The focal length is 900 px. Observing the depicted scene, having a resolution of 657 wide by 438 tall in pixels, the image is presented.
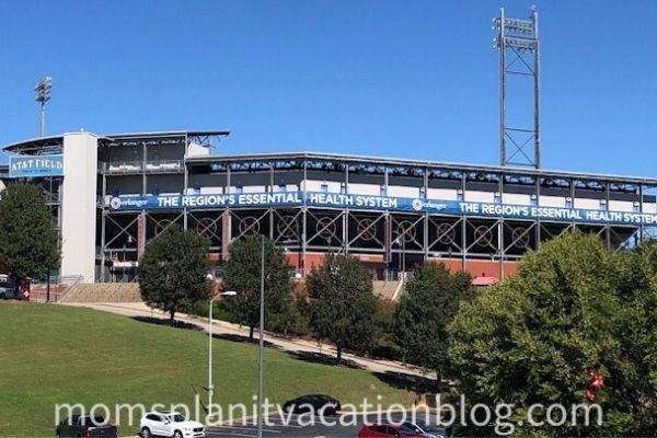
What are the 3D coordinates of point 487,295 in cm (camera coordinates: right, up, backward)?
(428, -204, -2406)

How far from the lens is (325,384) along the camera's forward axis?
56.3m

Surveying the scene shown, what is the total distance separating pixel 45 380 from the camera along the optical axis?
49.7m

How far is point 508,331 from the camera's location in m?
21.7

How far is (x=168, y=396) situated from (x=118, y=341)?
1463 centimetres

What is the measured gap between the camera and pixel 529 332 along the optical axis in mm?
21062

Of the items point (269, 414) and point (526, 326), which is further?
point (269, 414)

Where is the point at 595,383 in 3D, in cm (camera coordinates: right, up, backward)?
(587, -363, -1972)

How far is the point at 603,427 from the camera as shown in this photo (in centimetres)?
1986

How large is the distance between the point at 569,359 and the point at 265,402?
32.4 meters

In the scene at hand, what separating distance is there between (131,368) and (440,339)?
21.1 meters

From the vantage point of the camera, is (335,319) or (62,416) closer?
(62,416)

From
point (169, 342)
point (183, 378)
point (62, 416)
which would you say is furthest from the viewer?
point (169, 342)

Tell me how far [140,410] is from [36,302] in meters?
37.0

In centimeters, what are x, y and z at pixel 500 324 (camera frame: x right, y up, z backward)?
(422, -258, -2191)

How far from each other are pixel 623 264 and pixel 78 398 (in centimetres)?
3256

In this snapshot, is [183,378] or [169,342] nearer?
[183,378]

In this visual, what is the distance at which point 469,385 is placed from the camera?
22.8 metres

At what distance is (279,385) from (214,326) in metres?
23.3

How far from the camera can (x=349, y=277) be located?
6600 cm

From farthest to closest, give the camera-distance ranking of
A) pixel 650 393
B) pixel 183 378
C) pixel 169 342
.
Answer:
pixel 169 342 > pixel 183 378 > pixel 650 393

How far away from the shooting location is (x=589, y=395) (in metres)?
19.8

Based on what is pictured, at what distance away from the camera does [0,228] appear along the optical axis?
249 feet
